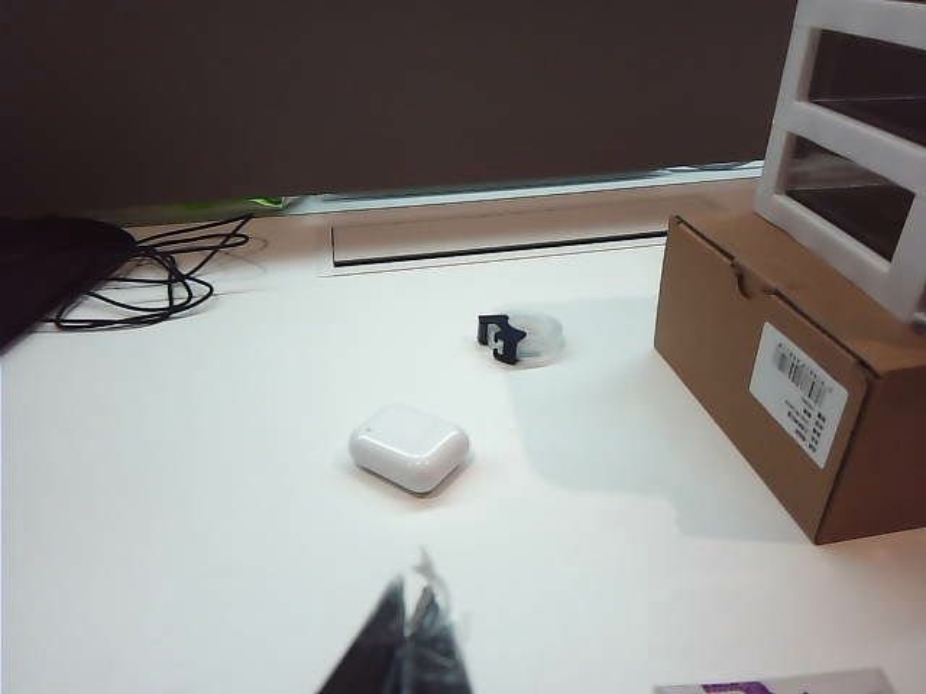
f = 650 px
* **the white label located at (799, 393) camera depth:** 27.9 centimetres
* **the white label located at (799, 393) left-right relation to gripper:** right
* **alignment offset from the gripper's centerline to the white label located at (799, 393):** 14.4 centimetres to the right; 7.3 centimetres down
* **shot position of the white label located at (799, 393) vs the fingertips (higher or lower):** higher
